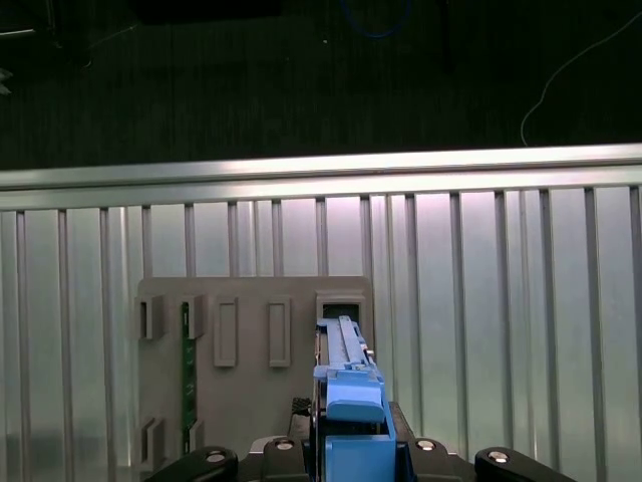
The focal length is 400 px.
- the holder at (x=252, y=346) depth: 0.344 m
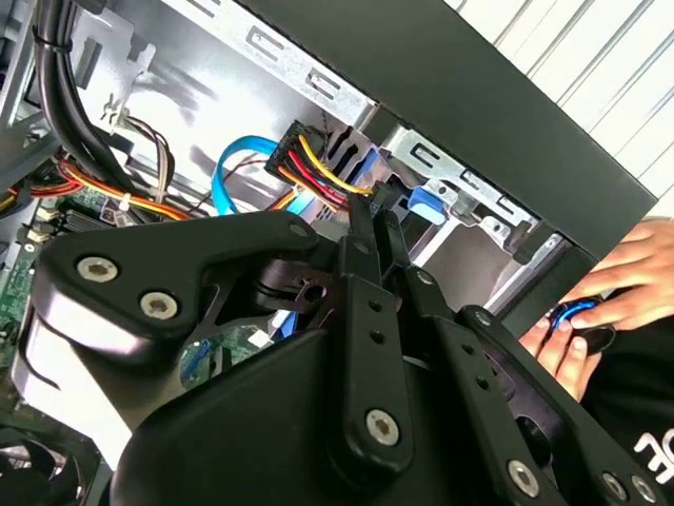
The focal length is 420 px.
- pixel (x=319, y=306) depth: 0.118 m
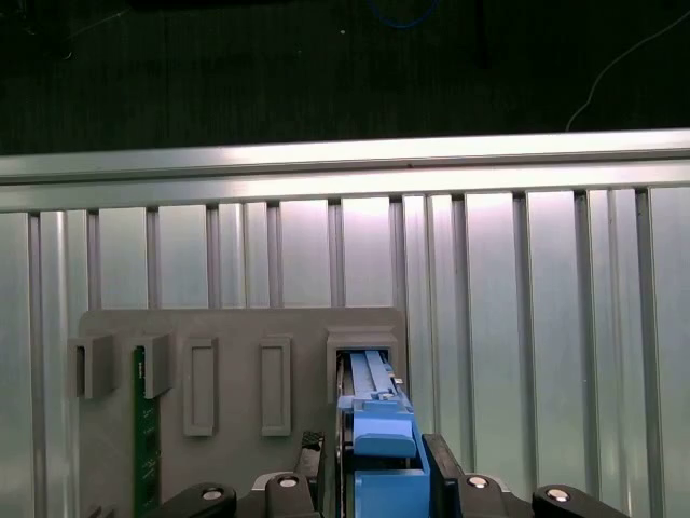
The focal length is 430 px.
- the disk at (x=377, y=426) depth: 0.121 m
